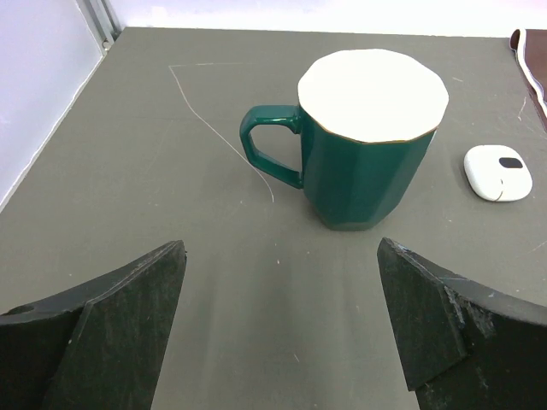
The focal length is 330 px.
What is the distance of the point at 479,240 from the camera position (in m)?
0.257

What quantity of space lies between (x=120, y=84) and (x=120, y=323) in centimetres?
37.0

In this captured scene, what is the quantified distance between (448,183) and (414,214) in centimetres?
4.9

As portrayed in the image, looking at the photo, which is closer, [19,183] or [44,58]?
[19,183]

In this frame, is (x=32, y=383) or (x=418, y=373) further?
(x=418, y=373)

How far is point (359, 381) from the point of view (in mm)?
205

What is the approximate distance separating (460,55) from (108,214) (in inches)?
16.78

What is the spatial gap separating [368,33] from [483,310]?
17.29 inches

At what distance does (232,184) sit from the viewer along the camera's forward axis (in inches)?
11.67

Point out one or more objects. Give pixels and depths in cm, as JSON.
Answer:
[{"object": "charging case", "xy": [497, 172], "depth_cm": 26.8}]

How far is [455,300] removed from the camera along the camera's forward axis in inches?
3.33

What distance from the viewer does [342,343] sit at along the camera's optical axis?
218 mm

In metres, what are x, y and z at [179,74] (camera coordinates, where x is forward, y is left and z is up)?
(0.394, 0.116, 0.155)

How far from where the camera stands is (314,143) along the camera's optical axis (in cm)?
18.9

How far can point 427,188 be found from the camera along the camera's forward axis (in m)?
0.287

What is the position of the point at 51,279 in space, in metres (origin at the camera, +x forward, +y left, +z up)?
(0.249, 0.171, -0.056)

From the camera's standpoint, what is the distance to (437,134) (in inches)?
12.76
